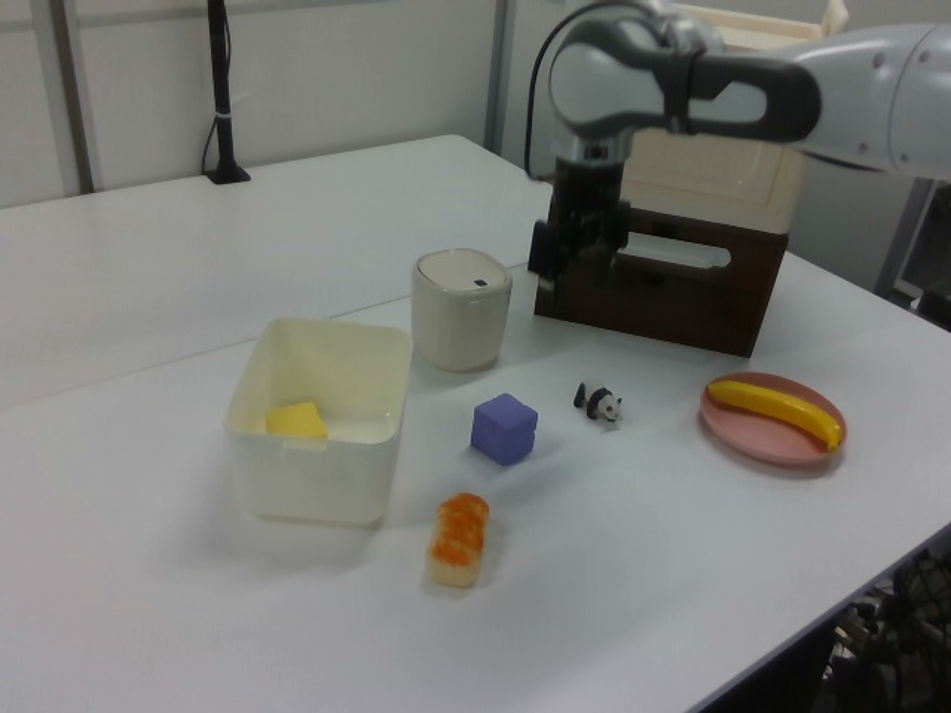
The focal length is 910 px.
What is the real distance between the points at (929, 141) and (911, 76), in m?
0.048
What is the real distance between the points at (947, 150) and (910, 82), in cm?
5.5
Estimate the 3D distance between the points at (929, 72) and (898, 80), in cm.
2.1
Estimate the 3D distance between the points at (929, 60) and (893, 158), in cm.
7.2
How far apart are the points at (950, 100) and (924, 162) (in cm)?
5.0
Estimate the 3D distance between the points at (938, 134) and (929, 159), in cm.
2.3
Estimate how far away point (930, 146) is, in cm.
64.7
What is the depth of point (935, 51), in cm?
64.0
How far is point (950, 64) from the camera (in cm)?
62.9
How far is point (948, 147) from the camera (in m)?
0.639
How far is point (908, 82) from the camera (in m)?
0.646
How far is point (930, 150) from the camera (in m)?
0.649
